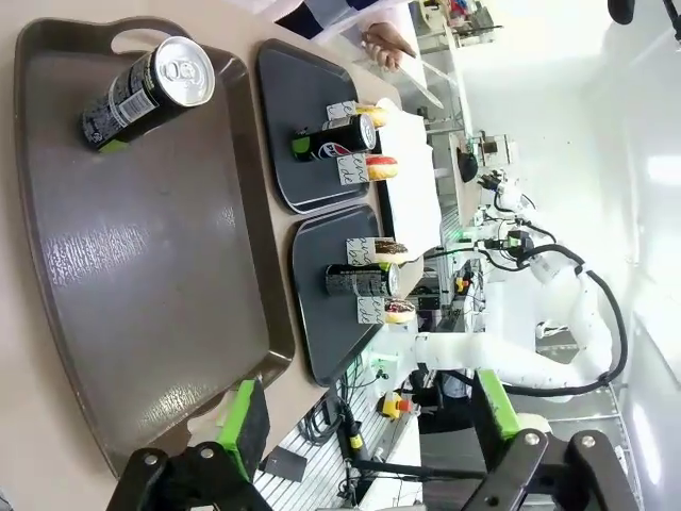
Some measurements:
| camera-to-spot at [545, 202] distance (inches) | 143.8 |
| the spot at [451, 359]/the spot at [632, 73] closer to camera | spot at [451, 359] |
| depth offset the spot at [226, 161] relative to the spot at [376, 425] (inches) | -32.0 |
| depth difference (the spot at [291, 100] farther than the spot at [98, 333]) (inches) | 10.5 |
